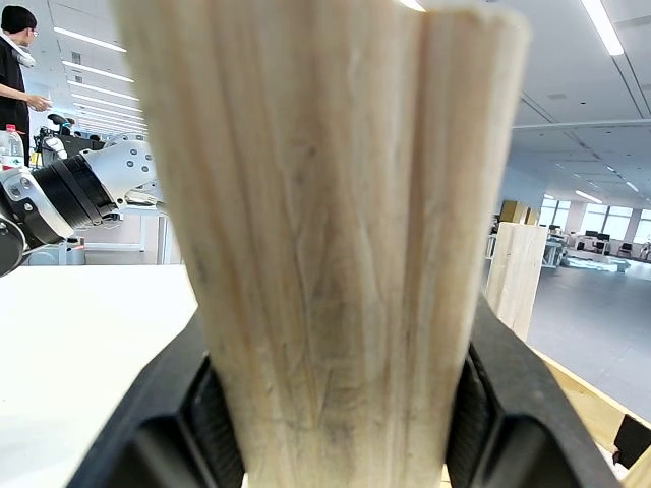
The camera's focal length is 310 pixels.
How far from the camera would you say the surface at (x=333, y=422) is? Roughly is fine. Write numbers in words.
sixty-six millimetres
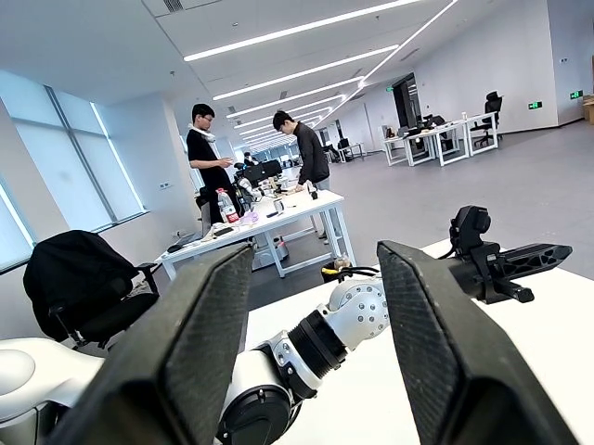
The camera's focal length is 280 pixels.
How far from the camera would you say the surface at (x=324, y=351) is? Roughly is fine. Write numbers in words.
two hundred seventy-one millimetres
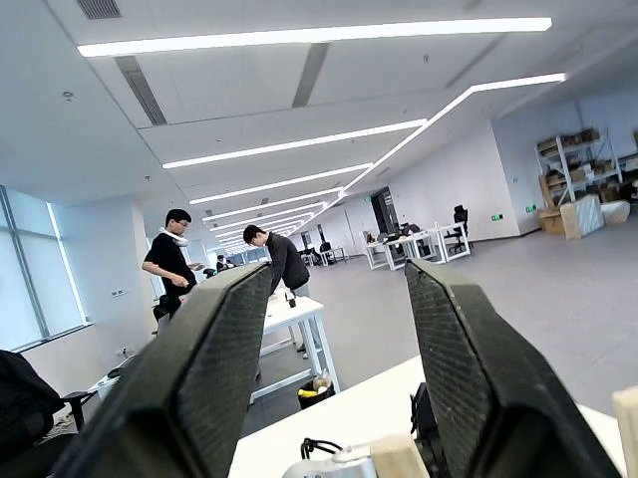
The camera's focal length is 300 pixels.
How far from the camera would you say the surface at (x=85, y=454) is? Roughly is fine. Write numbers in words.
forty-six millimetres
